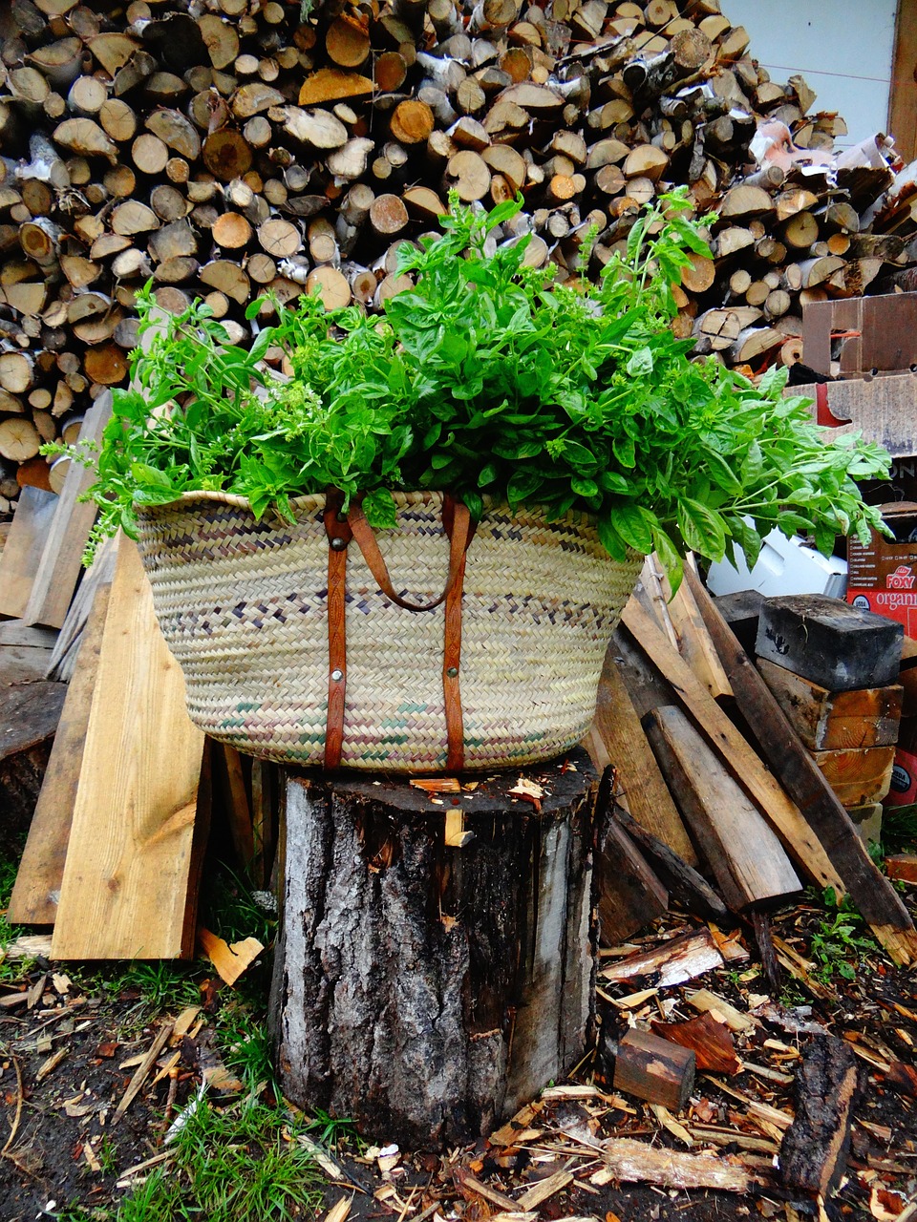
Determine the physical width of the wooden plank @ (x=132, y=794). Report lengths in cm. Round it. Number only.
15
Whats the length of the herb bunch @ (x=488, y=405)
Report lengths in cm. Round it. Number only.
70
